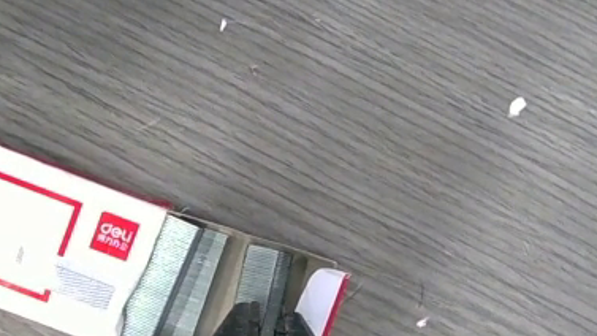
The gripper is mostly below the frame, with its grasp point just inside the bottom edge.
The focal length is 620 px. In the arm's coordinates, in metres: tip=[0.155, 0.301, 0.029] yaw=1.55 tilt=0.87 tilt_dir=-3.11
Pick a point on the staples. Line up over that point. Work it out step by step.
Staples: pixel (176, 286)
Spot straight below the gripper: (267, 319)
Gap right in the picture ≈ -0.022 m
Gap up in the picture ≈ 0.009 m
Picture right, in the arm's axes = (cos(yaw), sin(yaw)) = (cos(1.55), sin(1.55)) = (0.021, 1.000)
Picture up, in the arm's axes = (-sin(yaw), cos(yaw)) = (-1.000, 0.021)
Move = gap right · picture right + gap up · picture up = -0.022 · (0.021, 1.000) + 0.009 · (-1.000, 0.021) = (-0.009, -0.022) m
New position = tip + move = (0.155, 0.301) + (-0.009, -0.022) = (0.146, 0.279) m
Distance to move = √((-0.009)² + (-0.022)²) = 0.024 m
Lined up already (within 0.02 m)? 0.024 ≥ 0.02, so no
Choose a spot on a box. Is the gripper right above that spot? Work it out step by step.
Box: pixel (7, 222)
Spot straight below the gripper: (267, 319)
Gap right in the picture ≈ -0.065 m
Gap up in the picture ≈ 0.024 m
Picture right, in the arm's axes = (cos(yaw), sin(yaw)) = (cos(1.55), sin(1.55)) = (0.021, 1.000)
Picture up, in the arm's axes = (-sin(yaw), cos(yaw)) = (-1.000, 0.021)
Move = gap right · picture right + gap up · picture up = -0.065 · (0.021, 1.000) + 0.024 · (-1.000, 0.021) = (-0.025, -0.064) m
New position = tip + move = (0.155, 0.301) + (-0.025, -0.064) = (0.130, 0.237) m
Distance to move = √((-0.025)² + (-0.064)²) = 0.069 m
Lined up (within 0.02 m)? 0.069 ≥ 0.02, so no
